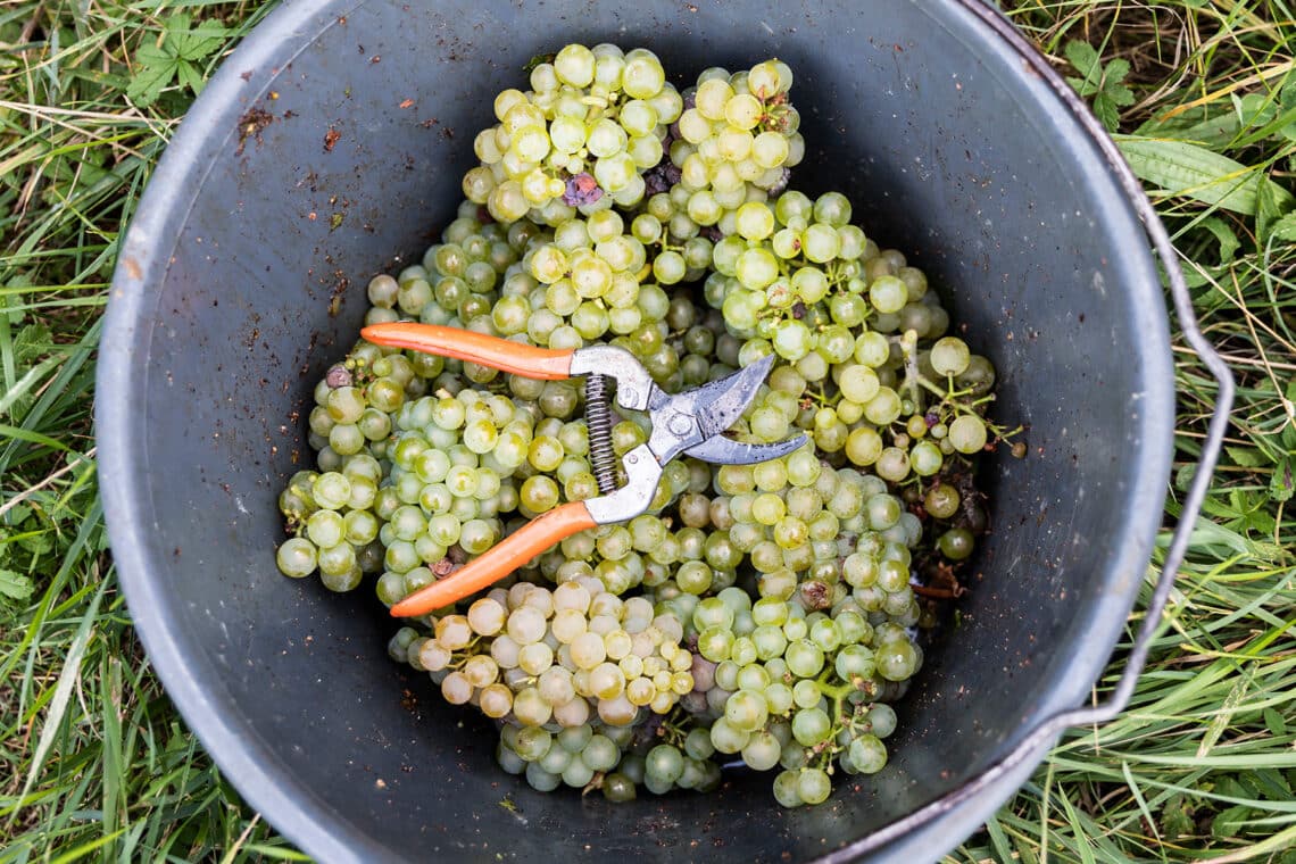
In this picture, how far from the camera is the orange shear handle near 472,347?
0.672 m.

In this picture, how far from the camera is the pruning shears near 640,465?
0.663 m.

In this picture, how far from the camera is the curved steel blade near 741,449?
0.665 m.

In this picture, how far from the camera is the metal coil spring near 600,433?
0.663 m.

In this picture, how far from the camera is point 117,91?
0.815 m.

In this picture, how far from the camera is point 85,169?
0.813 m.

